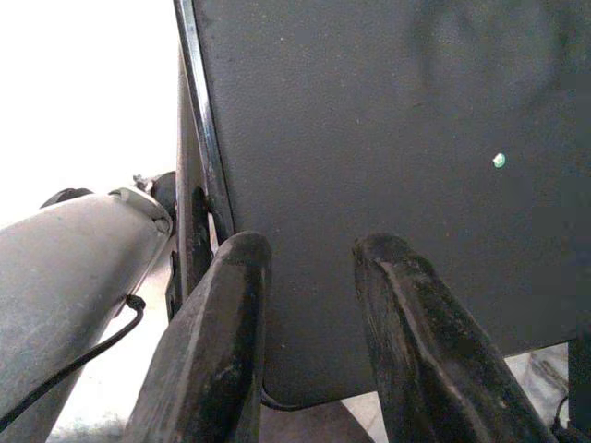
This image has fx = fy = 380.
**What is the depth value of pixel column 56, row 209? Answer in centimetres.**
23.3 cm

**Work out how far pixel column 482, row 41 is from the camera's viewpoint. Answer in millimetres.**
252 mm

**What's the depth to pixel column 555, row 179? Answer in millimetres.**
285 mm

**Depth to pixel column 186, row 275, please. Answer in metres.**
0.227 m

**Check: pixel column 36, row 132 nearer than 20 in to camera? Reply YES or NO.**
NO

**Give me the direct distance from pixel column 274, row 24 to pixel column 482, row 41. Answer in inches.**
5.6 in

